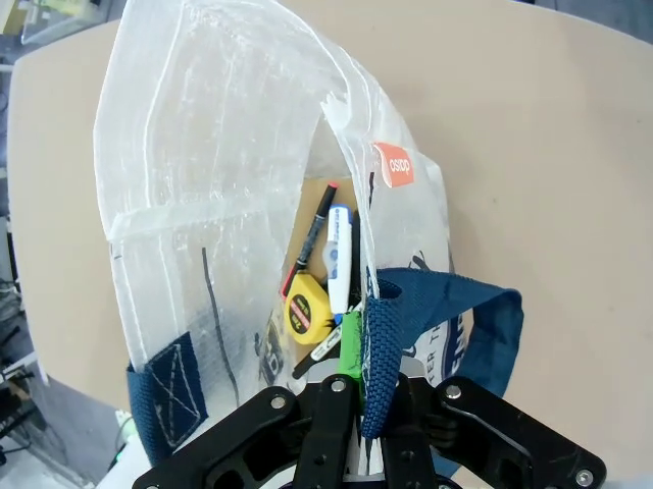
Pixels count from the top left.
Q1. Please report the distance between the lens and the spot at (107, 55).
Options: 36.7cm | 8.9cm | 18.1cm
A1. 36.7cm

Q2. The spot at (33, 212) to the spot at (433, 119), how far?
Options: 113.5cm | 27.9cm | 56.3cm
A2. 56.3cm

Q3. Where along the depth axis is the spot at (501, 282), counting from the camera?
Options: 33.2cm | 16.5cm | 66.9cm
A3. 33.2cm

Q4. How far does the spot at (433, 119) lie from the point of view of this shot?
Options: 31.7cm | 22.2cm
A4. 31.7cm

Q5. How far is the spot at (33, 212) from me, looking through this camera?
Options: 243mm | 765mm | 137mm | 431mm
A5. 431mm

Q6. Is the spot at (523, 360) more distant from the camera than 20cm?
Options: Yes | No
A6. Yes

